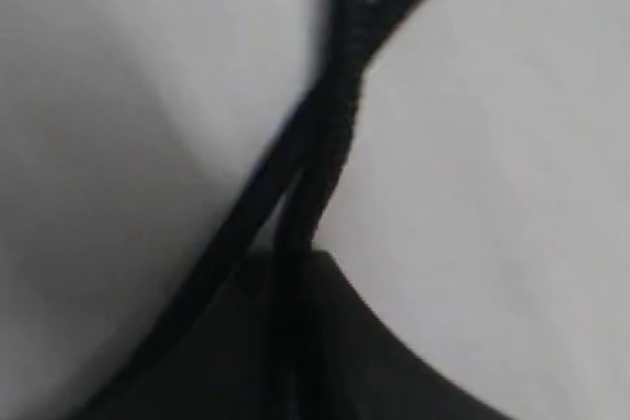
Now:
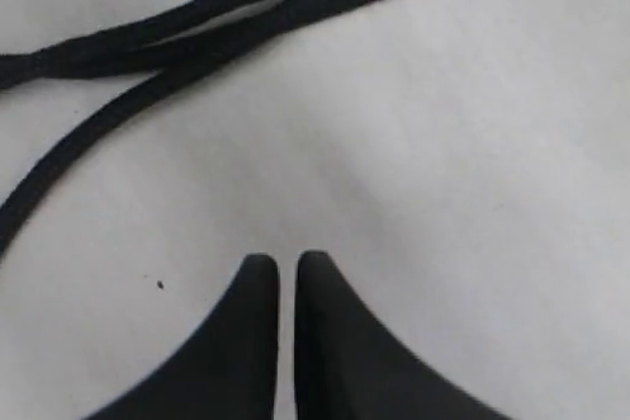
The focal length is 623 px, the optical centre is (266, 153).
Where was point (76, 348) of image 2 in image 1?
out of view
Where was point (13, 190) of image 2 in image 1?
out of view
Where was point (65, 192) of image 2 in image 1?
out of view
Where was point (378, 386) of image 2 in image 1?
on the gripper
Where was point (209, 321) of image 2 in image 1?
on the gripper
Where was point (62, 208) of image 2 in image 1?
out of view
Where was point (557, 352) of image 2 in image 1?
out of view
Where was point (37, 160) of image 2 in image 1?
out of view
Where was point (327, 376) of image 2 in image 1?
on the gripper
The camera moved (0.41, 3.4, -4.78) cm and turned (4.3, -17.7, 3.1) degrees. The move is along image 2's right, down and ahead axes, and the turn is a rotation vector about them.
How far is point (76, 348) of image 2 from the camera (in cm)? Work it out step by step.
Match in image 1: out of view, so can't triangulate
Depth by eye ≈ 17.5 cm
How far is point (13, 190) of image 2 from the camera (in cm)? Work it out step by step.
Match in image 1: out of view, so can't triangulate
Depth by eye ≈ 16.8 cm
